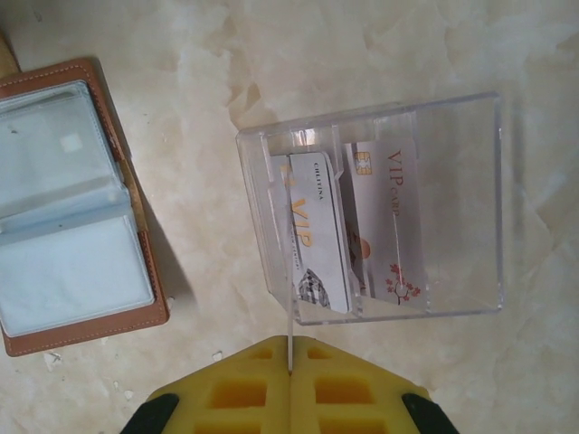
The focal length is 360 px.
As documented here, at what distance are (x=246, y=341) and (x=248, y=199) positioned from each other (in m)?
0.100

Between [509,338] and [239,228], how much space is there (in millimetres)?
203

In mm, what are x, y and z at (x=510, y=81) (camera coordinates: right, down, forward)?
(126, -79, 201)

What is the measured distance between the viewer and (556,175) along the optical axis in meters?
0.216

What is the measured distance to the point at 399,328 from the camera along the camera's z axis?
0.243m

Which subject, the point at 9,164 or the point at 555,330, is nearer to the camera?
the point at 9,164

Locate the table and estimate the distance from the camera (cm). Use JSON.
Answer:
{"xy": [271, 54], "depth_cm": 19.6}

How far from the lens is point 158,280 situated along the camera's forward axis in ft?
0.702

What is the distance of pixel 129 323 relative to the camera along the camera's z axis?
0.216 metres

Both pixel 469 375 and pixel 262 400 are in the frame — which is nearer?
pixel 262 400

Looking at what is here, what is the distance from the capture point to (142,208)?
21.4cm

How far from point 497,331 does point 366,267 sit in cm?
13.0

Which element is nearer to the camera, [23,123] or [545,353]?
[23,123]

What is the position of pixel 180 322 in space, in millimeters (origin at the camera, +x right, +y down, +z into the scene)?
(-74, 69, 240)

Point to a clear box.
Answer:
(470, 199)

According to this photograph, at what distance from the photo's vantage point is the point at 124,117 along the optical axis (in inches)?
8.00

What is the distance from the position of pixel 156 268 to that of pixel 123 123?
0.285 ft

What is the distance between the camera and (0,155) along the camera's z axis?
7.77 inches

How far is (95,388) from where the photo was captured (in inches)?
9.95

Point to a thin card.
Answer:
(289, 325)
